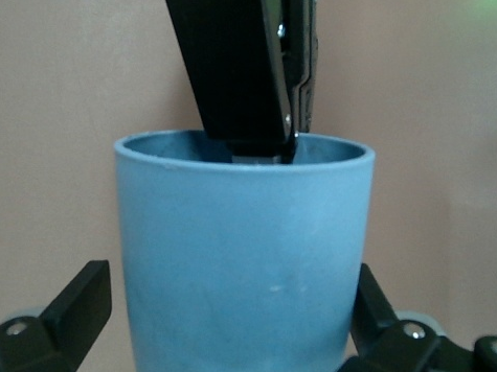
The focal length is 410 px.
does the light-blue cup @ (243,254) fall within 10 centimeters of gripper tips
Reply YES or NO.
YES
